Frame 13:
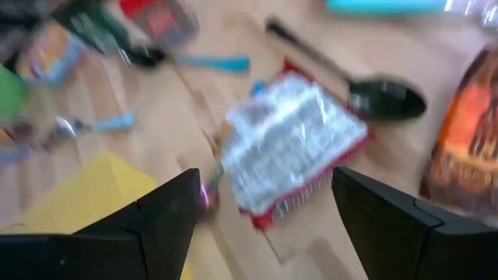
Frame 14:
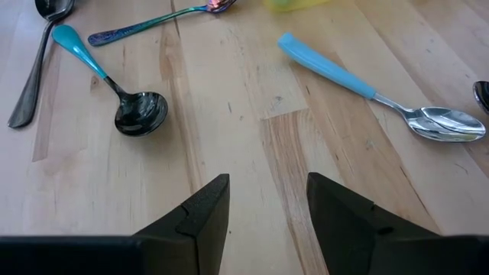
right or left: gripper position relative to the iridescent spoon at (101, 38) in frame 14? Right.
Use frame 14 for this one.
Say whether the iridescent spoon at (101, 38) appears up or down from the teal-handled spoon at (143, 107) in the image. Up.
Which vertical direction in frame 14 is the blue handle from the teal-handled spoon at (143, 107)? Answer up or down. Up.
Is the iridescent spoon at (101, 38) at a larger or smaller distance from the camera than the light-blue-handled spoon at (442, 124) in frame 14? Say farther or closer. Farther.
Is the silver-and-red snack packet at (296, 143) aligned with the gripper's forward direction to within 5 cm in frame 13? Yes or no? Yes.
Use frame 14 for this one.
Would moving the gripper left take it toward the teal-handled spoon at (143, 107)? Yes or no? Yes.
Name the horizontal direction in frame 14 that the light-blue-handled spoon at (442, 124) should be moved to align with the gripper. Left.
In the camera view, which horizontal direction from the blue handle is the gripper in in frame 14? Left.
